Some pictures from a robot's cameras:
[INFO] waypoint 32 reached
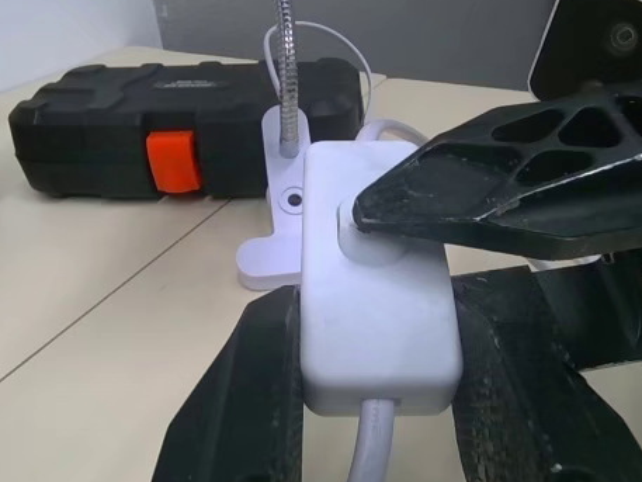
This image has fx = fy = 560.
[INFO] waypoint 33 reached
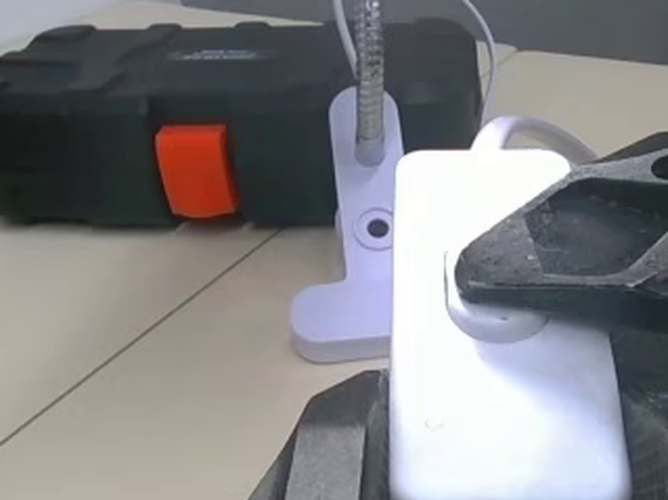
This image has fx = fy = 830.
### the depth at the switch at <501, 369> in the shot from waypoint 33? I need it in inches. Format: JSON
{"answer_in": 3.3}

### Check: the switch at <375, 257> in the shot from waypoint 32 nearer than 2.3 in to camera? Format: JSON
{"answer": false}

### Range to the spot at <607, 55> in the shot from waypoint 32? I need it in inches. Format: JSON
{"answer_in": 5.7}

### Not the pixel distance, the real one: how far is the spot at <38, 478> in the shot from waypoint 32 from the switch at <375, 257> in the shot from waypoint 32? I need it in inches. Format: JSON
{"answer_in": 7.6}

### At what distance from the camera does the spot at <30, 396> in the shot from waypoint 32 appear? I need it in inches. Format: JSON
{"answer_in": 9.7}

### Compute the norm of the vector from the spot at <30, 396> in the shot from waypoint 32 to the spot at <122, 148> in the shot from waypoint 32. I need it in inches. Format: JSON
{"answer_in": 7.3}

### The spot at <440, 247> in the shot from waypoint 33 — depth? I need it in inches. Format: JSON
{"answer_in": 3.8}

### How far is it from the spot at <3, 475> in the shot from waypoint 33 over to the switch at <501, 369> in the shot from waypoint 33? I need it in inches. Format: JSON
{"answer_in": 9.1}

